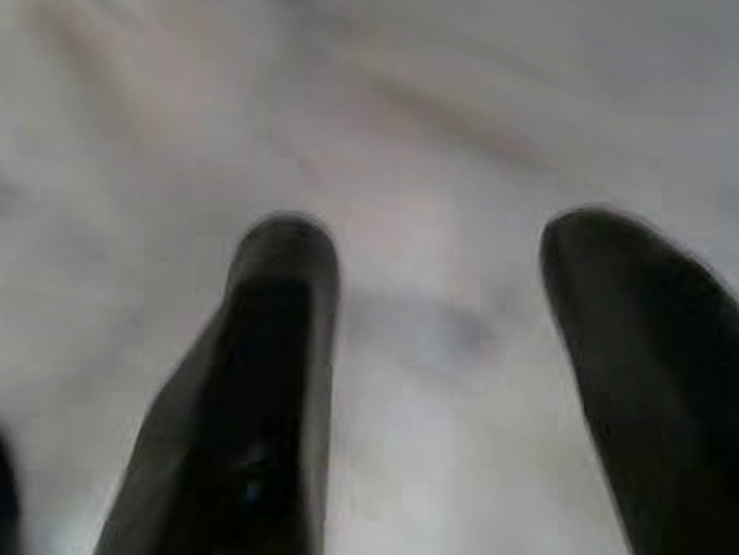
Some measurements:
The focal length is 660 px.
Query: What's the camera's distance to the point at <396, 366>?
Result: 65 centimetres or so.
Query: Which is at a greater distance from the camera, the point at <75, 510> or the point at <532, 21>?
Result: That's the point at <532, 21>.
Query: Along the viewing direction, how far away is the point at <565, 114>?
Result: 73 centimetres.
Query: distance from camera to the point at <490, 73>?
Result: Approximately 73 centimetres.
Query: What is the distance between the camera and the point at <209, 21>?
Result: Estimated at 70 centimetres.
